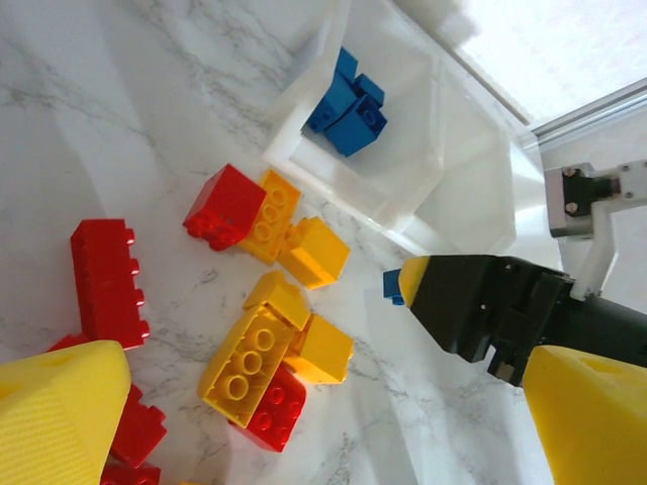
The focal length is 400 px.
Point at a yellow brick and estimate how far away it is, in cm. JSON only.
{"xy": [237, 378], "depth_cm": 22.5}
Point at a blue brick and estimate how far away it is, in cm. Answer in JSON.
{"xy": [358, 128], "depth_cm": 33.6}
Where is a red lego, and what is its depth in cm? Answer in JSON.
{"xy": [220, 216], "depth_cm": 23.2}
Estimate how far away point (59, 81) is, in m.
0.223
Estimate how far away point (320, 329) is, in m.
0.259
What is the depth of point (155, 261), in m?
0.232
